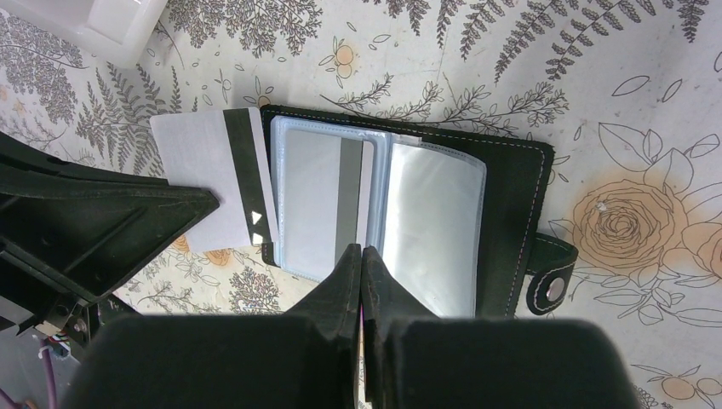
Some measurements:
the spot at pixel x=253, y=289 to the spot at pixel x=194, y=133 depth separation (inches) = 3.1
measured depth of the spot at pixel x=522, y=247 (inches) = 6.7
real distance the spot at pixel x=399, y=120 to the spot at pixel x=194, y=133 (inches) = 4.2
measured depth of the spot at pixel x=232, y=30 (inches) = 8.6
